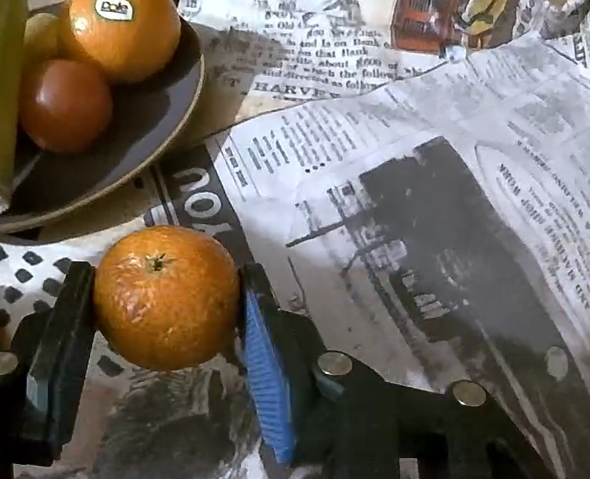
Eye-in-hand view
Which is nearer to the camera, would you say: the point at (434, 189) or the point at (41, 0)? point at (434, 189)
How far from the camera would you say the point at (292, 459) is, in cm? 7.5
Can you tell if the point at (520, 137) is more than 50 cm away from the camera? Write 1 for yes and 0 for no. 0
